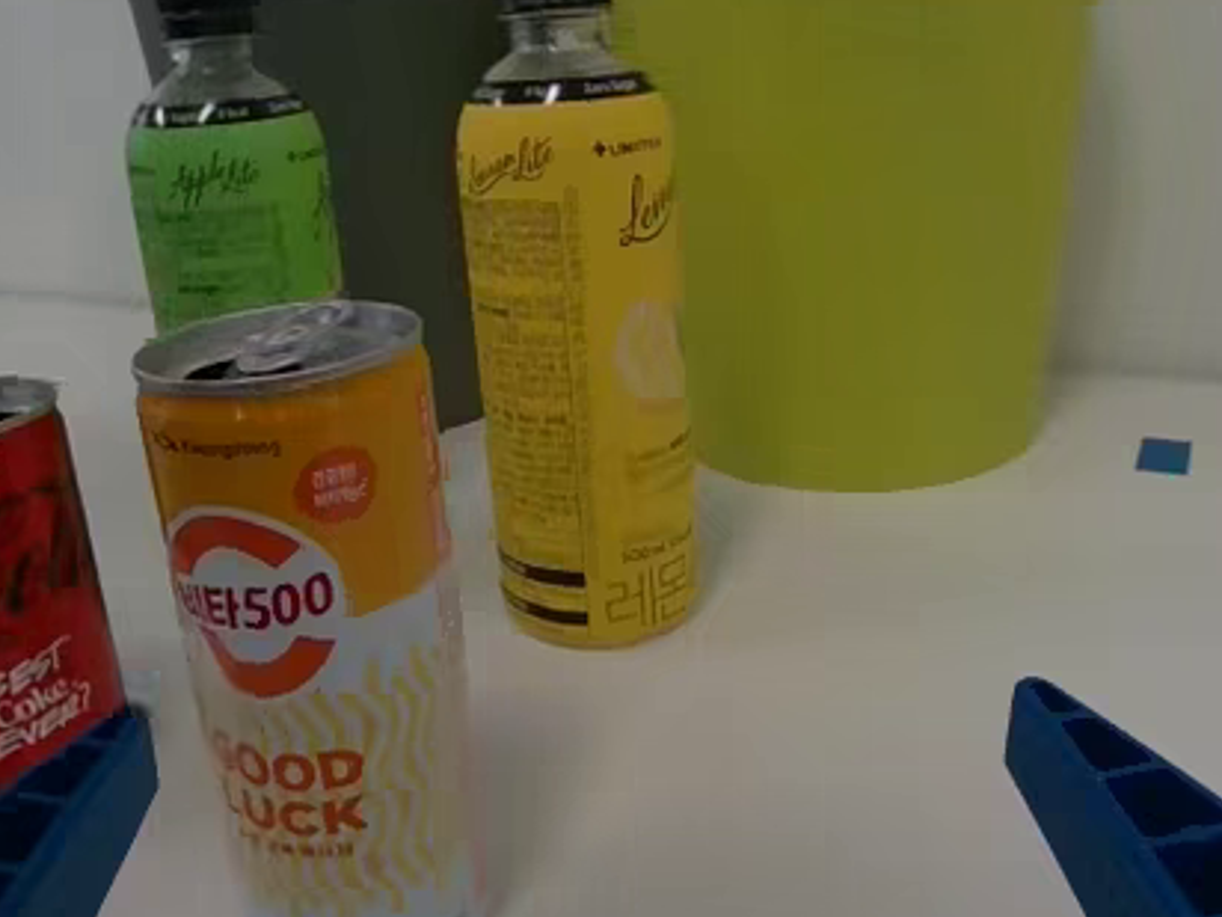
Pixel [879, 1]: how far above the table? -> It's 18.3 cm up.
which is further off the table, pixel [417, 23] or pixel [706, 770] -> Pixel [417, 23] is higher.
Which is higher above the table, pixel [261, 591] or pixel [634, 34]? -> It's pixel [634, 34].
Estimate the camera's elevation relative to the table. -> It's 18.9 cm up.
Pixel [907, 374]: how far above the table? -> Its height is 4.7 cm.
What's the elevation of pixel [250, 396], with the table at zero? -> It's 13.1 cm up.
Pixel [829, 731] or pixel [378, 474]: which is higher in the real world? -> It's pixel [378, 474].
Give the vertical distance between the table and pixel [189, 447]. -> It's 12.3 cm up.
